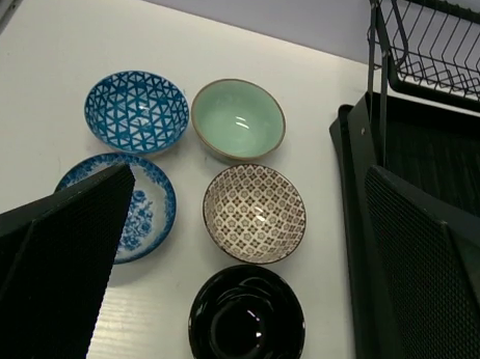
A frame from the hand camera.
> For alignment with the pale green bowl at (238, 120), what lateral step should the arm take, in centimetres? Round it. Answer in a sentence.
The left/right displacement of the pale green bowl at (238, 120) relative to the tool tip is 3 centimetres left.
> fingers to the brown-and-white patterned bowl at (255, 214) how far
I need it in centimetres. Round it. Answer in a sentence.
The gap from the gripper tips to the brown-and-white patterned bowl at (255, 214) is around 36 centimetres.
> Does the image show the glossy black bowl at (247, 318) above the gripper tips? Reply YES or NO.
NO.
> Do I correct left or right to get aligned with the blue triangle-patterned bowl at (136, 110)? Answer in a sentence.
With respect to the fingers, the blue triangle-patterned bowl at (136, 110) is located on the left.
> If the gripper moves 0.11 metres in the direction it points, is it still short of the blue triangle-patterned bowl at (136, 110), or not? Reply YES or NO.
YES
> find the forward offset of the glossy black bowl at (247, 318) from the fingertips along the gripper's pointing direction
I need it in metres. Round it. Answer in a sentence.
In the gripper's forward direction, the gap from the tips to the glossy black bowl at (247, 318) measures 0.03 metres.
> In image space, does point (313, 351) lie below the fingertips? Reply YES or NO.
YES.
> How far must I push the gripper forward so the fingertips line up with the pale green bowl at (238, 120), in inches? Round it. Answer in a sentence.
Along the tool axis, the pale green bowl at (238, 120) sits beyond the tool tip by 11 inches.
